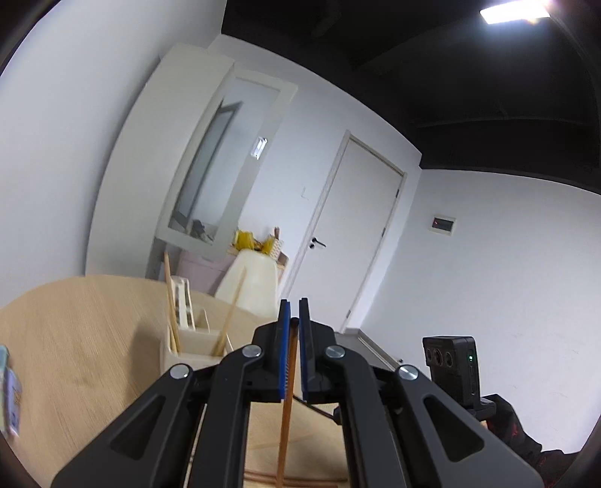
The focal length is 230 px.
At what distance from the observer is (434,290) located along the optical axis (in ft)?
7.537

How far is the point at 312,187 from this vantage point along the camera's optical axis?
91.31 inches

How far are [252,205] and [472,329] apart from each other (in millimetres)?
2524

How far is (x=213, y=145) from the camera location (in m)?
1.012

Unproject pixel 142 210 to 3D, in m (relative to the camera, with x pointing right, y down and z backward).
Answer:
(-0.768, -0.212, -0.952)

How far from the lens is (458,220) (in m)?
2.204

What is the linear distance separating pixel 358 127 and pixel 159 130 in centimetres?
221.4

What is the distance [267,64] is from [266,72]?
0.115 meters

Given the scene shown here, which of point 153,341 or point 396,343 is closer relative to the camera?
point 153,341

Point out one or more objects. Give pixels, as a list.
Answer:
- brown chopstick (287,413)

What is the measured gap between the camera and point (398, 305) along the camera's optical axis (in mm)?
2701

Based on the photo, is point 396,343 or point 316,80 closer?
point 316,80

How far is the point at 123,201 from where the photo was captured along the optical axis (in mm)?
897

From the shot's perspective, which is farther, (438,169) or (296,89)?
(438,169)

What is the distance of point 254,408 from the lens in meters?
0.354

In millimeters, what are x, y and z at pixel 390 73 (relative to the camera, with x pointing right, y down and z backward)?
(1076, -2064, -1879)

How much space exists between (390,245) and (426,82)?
2.178 m

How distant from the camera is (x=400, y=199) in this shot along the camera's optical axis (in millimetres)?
2845
